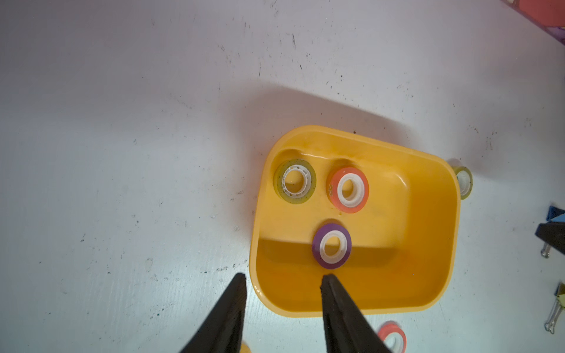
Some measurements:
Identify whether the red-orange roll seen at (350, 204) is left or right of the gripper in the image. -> right
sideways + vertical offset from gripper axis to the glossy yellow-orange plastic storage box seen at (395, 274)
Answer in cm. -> right 14.9 / down 13.9
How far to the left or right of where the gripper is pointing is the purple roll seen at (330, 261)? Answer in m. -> right 0.061
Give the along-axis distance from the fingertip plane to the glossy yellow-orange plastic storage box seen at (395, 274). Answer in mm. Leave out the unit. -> 114
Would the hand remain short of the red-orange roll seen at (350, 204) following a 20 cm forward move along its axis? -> nope
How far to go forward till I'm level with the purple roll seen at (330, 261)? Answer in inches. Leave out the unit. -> 4.5
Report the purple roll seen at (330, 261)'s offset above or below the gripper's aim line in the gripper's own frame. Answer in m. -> down 0.118
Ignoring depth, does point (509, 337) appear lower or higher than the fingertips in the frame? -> lower
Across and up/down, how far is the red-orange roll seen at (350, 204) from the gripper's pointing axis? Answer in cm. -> right 8.7 / down 5.8
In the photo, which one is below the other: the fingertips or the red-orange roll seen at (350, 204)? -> the fingertips
